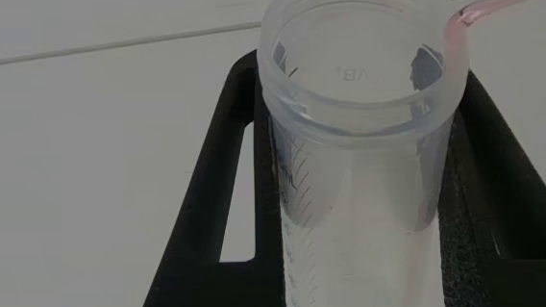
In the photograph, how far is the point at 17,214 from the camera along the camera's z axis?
0.42 m

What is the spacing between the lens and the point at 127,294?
381mm

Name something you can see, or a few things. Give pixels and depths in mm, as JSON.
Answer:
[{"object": "tube", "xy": [358, 135], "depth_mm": 96}]

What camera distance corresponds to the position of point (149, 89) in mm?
424

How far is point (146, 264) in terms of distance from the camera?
1.261 ft

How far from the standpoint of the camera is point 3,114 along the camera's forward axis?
0.45m

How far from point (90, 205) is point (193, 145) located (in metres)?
0.08

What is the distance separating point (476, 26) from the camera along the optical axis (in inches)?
14.53

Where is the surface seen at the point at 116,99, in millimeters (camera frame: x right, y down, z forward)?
(-106, -38, 429)

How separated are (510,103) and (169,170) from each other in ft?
0.69

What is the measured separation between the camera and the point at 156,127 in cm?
41.3

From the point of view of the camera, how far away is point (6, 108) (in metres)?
0.45

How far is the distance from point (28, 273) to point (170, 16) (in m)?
0.19

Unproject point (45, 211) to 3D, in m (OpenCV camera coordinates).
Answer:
(-0.148, 0.037, 0.417)

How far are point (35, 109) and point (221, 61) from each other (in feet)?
0.46
